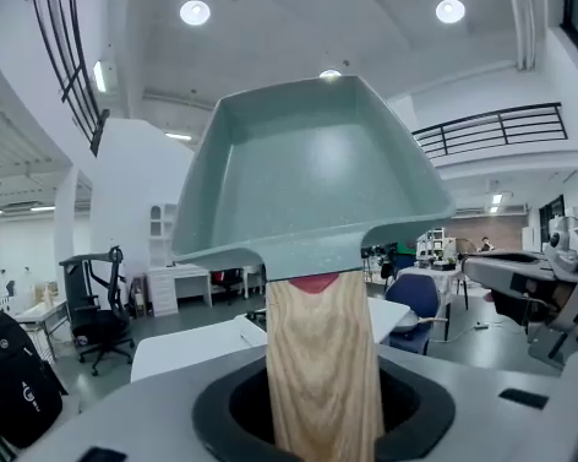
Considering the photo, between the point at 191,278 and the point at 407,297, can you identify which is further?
the point at 191,278

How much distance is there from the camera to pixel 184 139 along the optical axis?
687.3cm

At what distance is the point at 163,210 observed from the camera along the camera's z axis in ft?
10.035

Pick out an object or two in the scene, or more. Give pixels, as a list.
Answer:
- pan (305, 183)

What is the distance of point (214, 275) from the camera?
3385mm

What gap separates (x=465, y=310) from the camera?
181.7 centimetres

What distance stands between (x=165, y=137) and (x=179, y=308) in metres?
3.173

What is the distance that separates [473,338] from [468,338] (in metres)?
0.060

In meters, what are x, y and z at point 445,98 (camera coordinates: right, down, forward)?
(3.379, -3.174, 2.859)

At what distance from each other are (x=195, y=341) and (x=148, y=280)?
9.104ft

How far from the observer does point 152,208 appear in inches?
116.83

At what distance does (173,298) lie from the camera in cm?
272.9

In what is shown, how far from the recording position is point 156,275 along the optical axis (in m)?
2.616

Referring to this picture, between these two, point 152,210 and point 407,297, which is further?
point 152,210

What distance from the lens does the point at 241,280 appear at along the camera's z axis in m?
3.671

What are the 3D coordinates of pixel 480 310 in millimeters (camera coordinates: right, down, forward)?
(2804, 1142, 1697)

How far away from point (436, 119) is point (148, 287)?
6.622m
